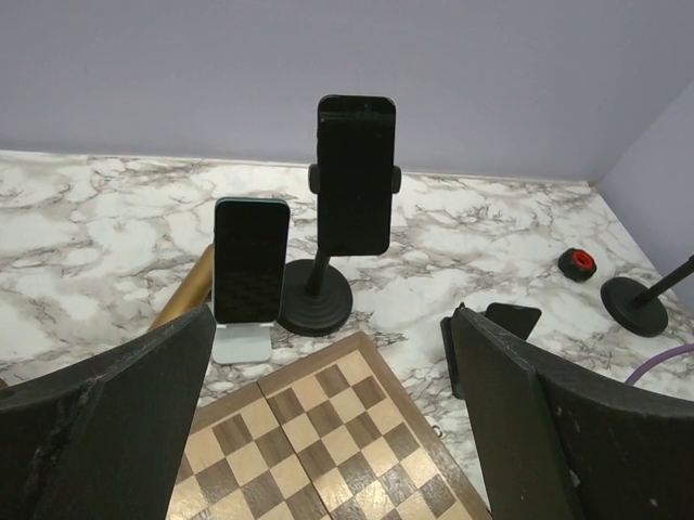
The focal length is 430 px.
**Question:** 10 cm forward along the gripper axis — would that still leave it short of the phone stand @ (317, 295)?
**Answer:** Yep.

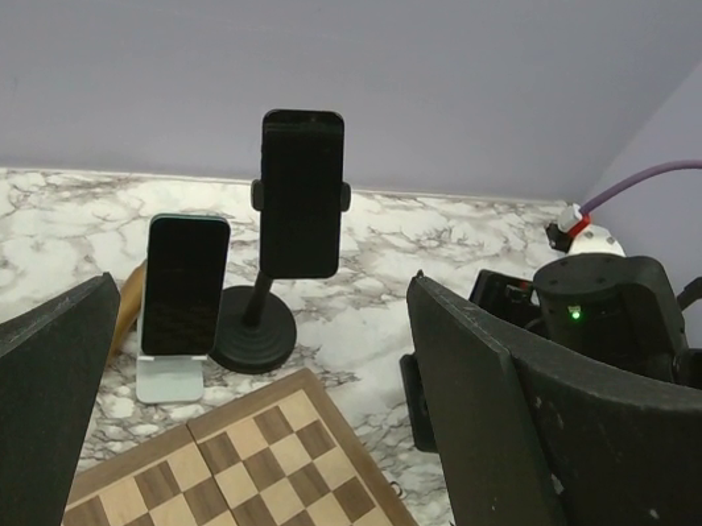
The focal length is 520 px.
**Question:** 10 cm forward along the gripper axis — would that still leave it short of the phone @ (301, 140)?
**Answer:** Yep.

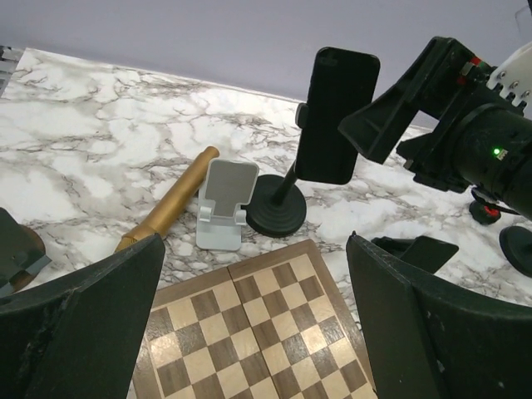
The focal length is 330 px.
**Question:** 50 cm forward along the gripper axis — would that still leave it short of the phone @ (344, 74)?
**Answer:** Nope.

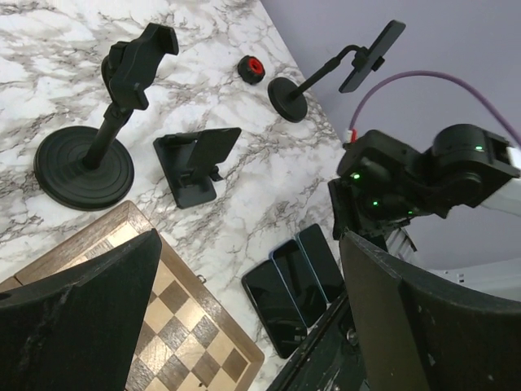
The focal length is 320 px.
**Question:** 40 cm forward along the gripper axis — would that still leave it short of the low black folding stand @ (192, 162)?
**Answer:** Nope.

